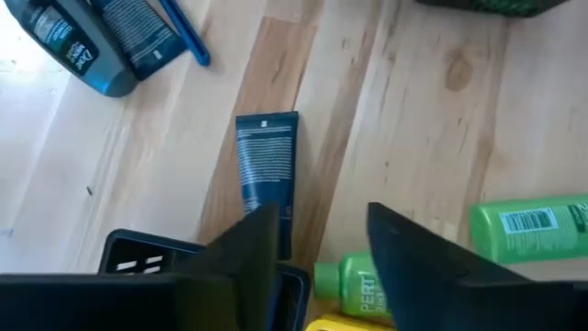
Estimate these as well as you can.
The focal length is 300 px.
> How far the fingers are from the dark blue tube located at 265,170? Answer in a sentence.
The distance separating the dark blue tube located at 265,170 from the fingertips is 93mm.
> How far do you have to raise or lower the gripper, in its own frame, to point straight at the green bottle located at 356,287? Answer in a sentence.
The gripper's vertical error to the green bottle located at 356,287, expressed in its own frame, is 73mm down.
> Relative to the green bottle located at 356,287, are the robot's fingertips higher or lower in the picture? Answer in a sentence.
In the picture, the robot's fingertips appear higher than the green bottle located at 356,287.
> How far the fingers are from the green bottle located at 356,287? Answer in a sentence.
The distance separating the green bottle located at 356,287 from the fingertips is 91mm.
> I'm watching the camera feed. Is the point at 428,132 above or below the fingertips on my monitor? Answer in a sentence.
The point at 428,132 appears above the fingertips in the 2D image.
